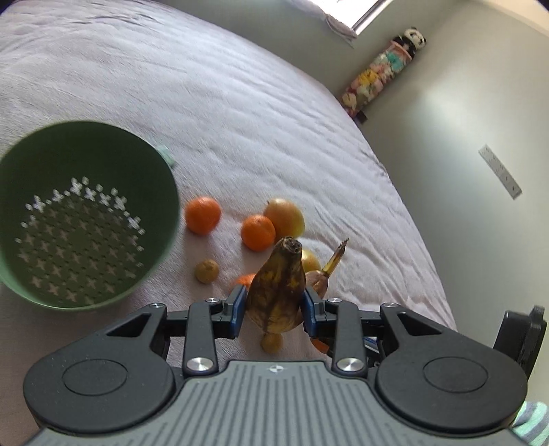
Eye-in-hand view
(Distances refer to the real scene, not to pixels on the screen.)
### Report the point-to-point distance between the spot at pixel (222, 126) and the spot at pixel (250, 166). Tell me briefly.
Estimated: 113 millimeters.

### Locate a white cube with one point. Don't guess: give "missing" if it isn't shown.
missing

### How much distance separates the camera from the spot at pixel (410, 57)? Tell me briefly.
Looks like 1750 millimeters.

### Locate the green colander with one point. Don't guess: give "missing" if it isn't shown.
(85, 215)

